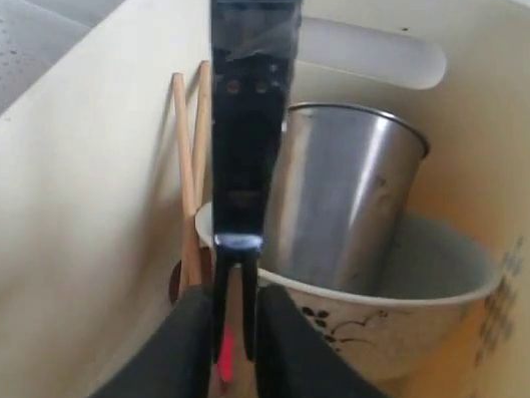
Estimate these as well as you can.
**Question:** From the wrist cam's point of view, where is the pale green bowl at (363, 330) relative to the gripper's aim, horizontally and vertically? Answer in a sentence.
**Answer:** Move 42 mm right and 29 mm down to align with the pale green bowl at (363, 330).

**Question:** How far to go forward till I'm level with the steel cup at (340, 205)? Tell me briefly.
**Answer:** 94 mm in the pointing direction.

**Question:** lateral offset of the steel cup at (340, 205) from the gripper fingers? Tell me briefly.
**Answer:** Roughly 46 mm right for the steel cup at (340, 205).

